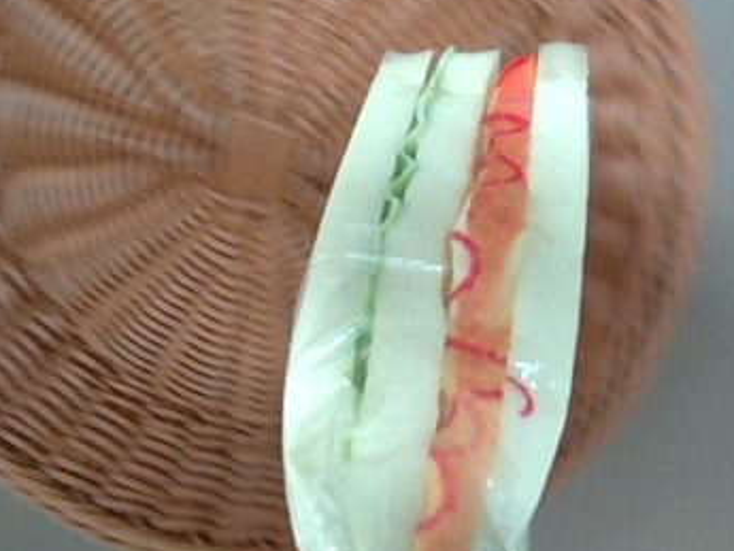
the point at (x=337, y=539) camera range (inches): 5.1
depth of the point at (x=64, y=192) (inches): 12.9
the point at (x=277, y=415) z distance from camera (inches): 13.2
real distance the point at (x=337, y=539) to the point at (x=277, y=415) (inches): 8.1
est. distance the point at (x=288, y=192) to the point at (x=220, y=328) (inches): 2.4
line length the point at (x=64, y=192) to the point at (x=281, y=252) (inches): 3.4
